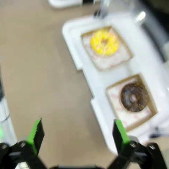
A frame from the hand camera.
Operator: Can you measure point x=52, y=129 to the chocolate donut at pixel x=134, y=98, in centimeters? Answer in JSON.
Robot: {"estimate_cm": 25.8}
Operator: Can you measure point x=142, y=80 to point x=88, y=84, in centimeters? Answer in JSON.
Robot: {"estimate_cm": 16.7}
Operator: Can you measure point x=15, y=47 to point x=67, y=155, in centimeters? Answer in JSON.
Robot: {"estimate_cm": 40.6}
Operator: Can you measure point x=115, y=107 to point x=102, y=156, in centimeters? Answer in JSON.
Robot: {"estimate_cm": 15.4}
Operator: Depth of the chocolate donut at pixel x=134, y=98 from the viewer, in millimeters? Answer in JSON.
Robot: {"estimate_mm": 359}
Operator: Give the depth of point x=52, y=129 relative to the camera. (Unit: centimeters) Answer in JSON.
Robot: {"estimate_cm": 35.0}
